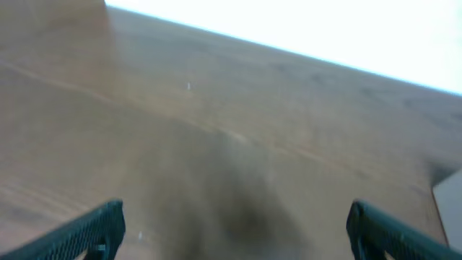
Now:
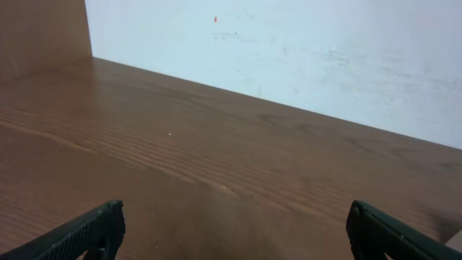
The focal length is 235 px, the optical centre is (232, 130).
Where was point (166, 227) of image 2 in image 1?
[190, 168]
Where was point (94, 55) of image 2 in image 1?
[107, 4]
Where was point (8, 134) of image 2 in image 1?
[44, 87]
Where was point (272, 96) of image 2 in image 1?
[287, 45]
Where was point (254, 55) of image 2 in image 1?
[270, 0]
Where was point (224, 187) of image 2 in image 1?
[239, 135]
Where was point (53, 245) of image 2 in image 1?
on the gripper
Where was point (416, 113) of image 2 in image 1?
[438, 62]
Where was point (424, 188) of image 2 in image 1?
[429, 138]
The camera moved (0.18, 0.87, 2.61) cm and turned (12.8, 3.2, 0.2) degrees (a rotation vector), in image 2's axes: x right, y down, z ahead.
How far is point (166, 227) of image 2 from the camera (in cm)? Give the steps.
In image 1: (190, 168)
Lens distortion: small
Corrected for the turn = (190, 168) rotated by (-12.8, -3.2, -0.2) degrees = (173, 226)
Parallax in x = 173 - 166 = 7 px, too small to triangulate
Depth by eye ~ 26.3 cm
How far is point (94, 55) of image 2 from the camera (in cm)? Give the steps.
In image 1: (107, 4)
Lens distortion: small
Corrected for the turn = (107, 4) rotated by (-12.8, -3.2, -0.2) degrees = (101, 63)
Parallax in y = 63 - 55 = 8 px, too small to triangulate
Depth by eye ~ 66.9 cm
